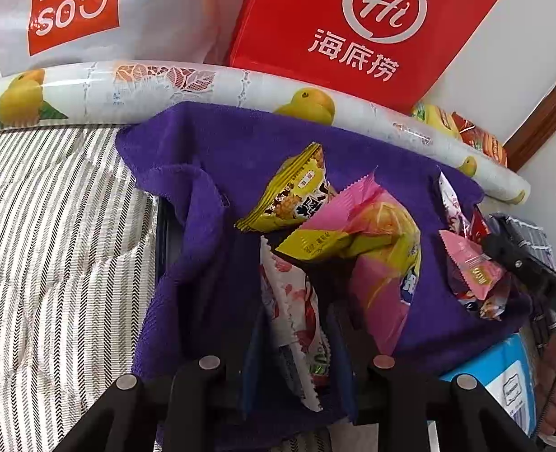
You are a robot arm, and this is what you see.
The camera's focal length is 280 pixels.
The image puts the surface at [190, 117] at a depth of 18.4 centimetres.
The image puts the surface at [364, 168] at a depth of 25.3 centimetres.
The image puts the surface at [318, 350] at a depth of 10.5 centimetres.
The image puts the surface at [511, 175] at a depth of 37.0 centimetres.
The image puts the surface at [408, 38] at a depth of 20.9 centimetres.
The image puts the surface at [234, 228] at a depth of 17.4 centimetres.
Measured point to point, the surface at [364, 168] and the surface at [331, 206] are 11.3 centimetres apart.
